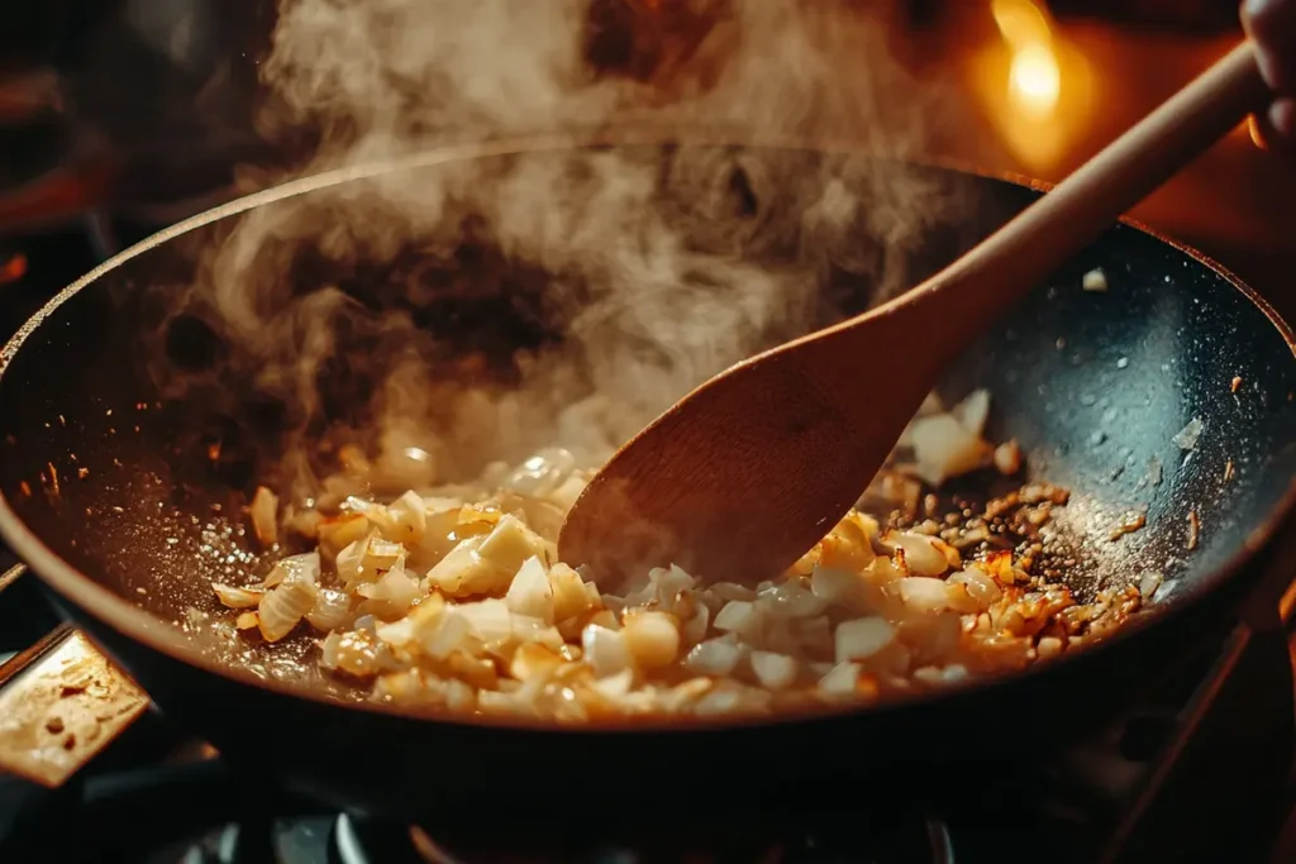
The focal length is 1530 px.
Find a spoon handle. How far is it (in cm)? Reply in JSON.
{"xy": [1084, 204], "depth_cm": 32.8}
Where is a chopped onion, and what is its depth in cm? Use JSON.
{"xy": [468, 572], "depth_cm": 33.8}
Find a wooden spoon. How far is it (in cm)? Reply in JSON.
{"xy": [839, 378], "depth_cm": 33.9}
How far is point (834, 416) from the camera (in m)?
0.341
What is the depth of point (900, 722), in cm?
23.4
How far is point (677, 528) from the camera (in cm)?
34.4
